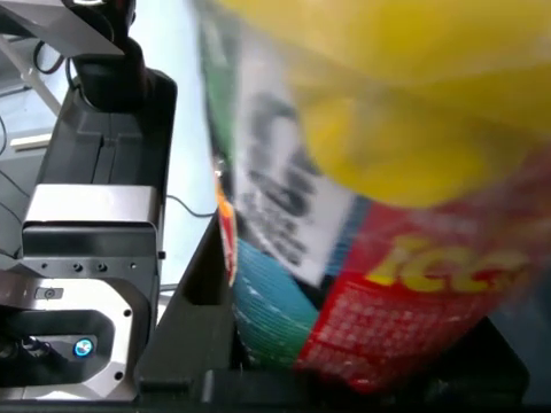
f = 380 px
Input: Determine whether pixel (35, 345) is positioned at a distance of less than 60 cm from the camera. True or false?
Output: true
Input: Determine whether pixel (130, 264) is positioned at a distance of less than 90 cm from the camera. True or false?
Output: true
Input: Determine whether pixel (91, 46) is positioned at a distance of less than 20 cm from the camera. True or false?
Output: false
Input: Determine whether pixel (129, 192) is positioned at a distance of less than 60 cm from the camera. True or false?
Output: true
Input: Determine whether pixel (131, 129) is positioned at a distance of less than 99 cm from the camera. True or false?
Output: true
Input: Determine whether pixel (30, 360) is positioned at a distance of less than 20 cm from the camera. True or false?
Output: false
